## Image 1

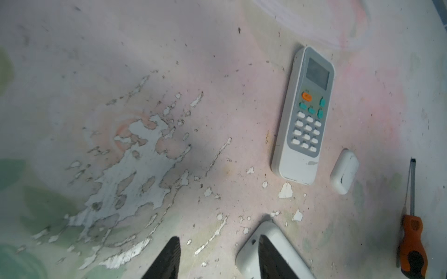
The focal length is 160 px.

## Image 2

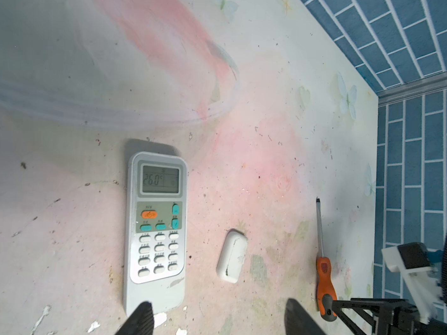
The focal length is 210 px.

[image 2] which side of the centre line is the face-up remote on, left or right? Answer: left
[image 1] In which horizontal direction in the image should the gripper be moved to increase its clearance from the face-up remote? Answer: left
